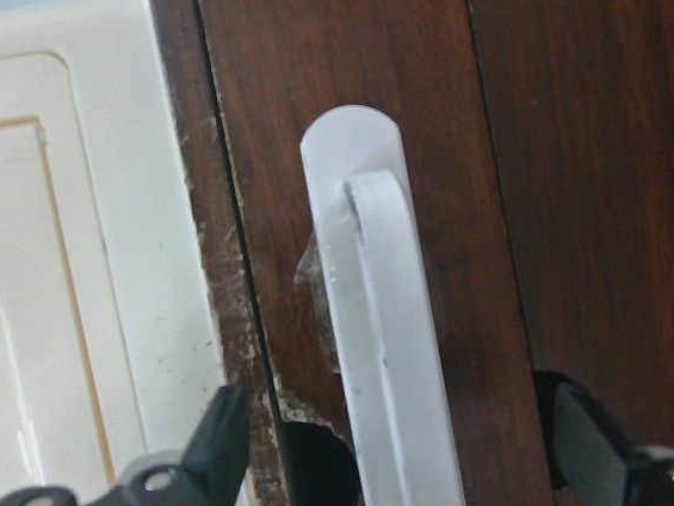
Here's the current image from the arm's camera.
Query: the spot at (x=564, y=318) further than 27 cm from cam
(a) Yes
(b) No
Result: (b)
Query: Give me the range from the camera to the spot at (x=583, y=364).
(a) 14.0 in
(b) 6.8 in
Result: (b)
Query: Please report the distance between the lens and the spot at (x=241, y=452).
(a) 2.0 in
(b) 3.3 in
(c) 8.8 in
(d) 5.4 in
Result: (d)
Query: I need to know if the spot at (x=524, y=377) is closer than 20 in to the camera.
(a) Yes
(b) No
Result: (a)
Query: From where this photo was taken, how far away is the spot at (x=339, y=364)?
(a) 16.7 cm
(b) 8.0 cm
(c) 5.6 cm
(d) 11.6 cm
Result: (a)
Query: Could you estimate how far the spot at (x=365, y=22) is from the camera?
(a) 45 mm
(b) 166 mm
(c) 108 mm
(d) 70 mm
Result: (b)
